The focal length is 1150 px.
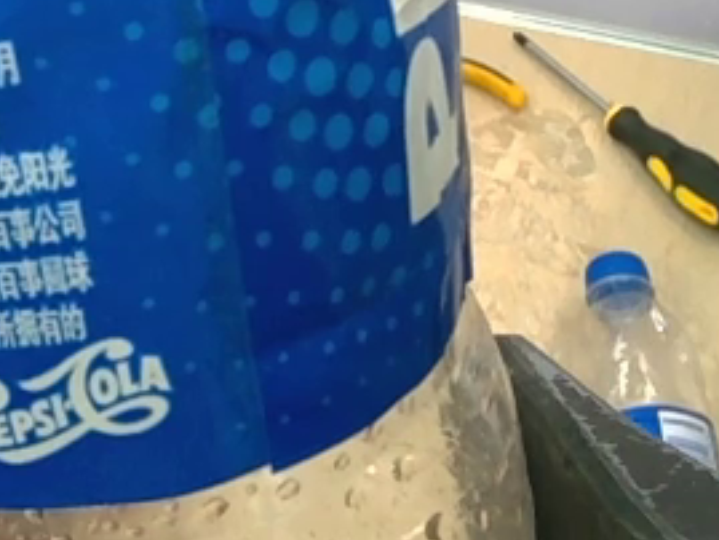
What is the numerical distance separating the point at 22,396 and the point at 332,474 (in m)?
0.024

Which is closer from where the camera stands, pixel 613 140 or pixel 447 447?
pixel 447 447

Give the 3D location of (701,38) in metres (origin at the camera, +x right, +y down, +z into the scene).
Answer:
(0.224, -0.153, 0.755)

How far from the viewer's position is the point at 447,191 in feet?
0.288

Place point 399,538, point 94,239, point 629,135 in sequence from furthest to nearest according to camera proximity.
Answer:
1. point 629,135
2. point 399,538
3. point 94,239

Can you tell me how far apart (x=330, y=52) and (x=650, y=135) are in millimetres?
588

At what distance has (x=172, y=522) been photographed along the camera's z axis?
0.268 feet

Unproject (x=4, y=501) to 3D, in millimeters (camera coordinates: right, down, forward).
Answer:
(-24, 16, 79)

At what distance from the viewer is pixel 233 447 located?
81 millimetres

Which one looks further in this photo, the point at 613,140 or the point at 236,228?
the point at 613,140

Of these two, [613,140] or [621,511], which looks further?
[613,140]

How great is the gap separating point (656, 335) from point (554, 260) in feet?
0.300

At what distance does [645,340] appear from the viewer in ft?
1.719

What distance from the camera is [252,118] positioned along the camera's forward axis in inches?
2.82

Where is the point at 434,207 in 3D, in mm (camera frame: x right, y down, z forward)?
(5, -5, 86)

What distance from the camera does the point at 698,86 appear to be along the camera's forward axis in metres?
0.688

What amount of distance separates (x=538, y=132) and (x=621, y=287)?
15.4 cm

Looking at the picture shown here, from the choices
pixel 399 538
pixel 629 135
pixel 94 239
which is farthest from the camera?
pixel 629 135

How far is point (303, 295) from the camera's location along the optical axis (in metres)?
0.079

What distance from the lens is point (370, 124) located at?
7.8 centimetres

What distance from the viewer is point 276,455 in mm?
82

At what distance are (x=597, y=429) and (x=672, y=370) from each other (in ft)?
1.399
